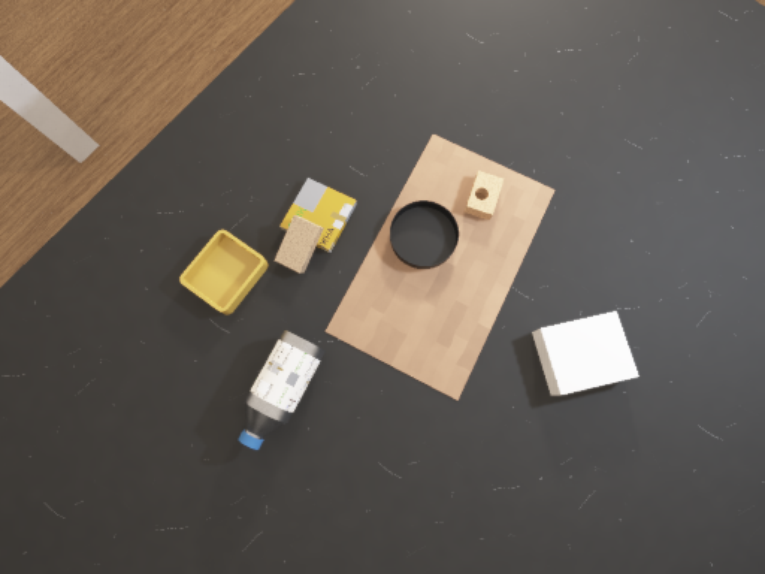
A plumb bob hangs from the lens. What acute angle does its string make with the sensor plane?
77°.
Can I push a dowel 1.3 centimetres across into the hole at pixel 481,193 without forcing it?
Yep.
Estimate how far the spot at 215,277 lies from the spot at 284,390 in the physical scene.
21.4 centimetres.
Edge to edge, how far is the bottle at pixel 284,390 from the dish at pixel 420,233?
17.6 centimetres.
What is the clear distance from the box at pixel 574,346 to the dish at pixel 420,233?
16.3 centimetres.
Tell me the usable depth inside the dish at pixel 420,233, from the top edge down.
2.0 centimetres.
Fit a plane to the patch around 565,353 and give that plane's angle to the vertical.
90°.
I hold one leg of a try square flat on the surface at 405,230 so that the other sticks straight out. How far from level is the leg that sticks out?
90°.
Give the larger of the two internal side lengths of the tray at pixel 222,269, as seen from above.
9.0 centimetres.
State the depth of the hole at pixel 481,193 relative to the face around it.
1.9 centimetres.
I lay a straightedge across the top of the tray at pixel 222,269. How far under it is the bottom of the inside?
2.0 centimetres.
